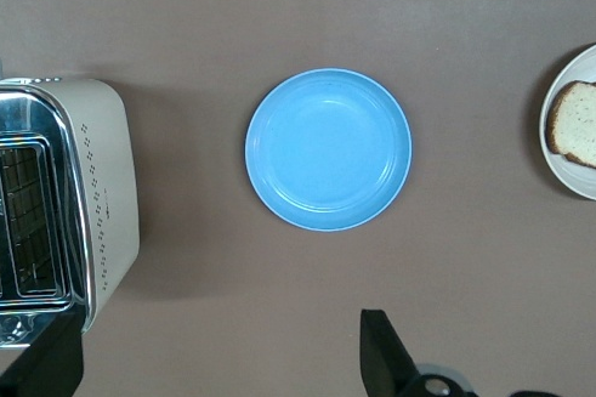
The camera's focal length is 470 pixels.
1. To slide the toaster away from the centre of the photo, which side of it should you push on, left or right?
right
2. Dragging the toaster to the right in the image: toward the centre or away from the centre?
toward the centre
